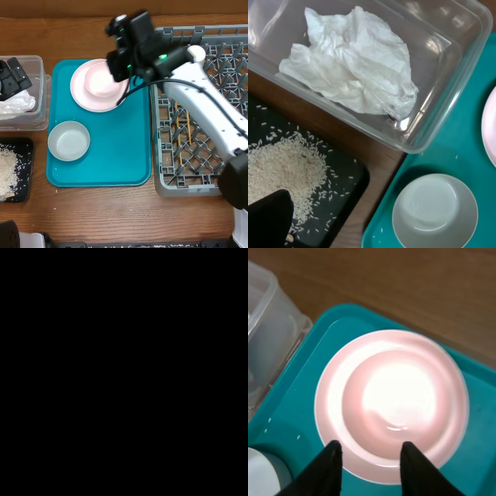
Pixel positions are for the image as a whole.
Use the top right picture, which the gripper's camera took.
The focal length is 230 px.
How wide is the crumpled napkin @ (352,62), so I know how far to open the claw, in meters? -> about 0.167 m
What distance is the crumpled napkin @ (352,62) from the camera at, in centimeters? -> about 28.6 cm
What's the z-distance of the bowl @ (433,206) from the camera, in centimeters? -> about 35.6 cm
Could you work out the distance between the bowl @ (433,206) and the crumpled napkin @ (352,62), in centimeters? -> about 24.5 cm
